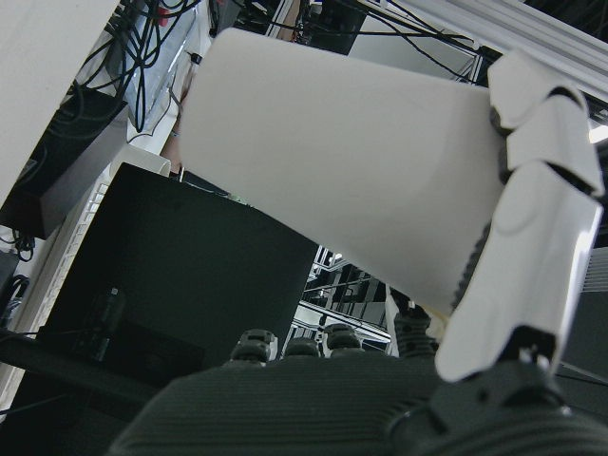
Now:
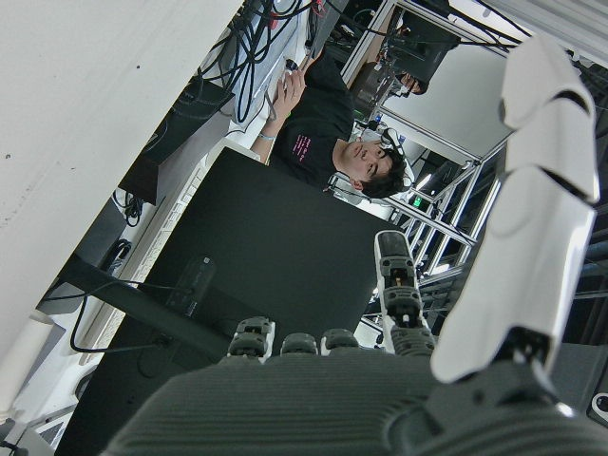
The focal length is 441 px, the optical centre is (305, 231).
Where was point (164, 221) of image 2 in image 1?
[67, 247]
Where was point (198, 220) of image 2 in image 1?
[100, 249]
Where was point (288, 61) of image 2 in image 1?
[192, 55]
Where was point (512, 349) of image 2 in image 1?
on the gripper
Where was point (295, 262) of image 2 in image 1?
[214, 282]
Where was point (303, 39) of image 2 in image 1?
[206, 28]
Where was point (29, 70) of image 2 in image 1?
out of view
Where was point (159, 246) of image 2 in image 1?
[65, 274]
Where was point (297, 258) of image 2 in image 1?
[215, 278]
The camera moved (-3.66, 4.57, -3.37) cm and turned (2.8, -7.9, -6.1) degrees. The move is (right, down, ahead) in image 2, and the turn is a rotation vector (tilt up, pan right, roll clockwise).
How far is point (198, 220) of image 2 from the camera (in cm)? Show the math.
Same point in image 1: (100, 249)
Lens distortion: small
With the camera's turn undone = (100, 249) rotated by (-2.8, 7.9, 6.1) degrees = (168, 251)
Shift in y = 251 - 220 = 31 px
Pixels from centre = 251 - 231 = 20 px
Depth = (focal length × move down - pixels from centre × move ahead) / shift = (441 × 4.57 - 20 × (-3.37)) / 31 = (2015.37 - (-67.4)) / 31 = 2082.77 / 31 = 67.2 cm
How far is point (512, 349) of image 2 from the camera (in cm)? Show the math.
Same point in image 1: it moves with the camera, so can't triangulate
Depth ≈ 7.1 cm
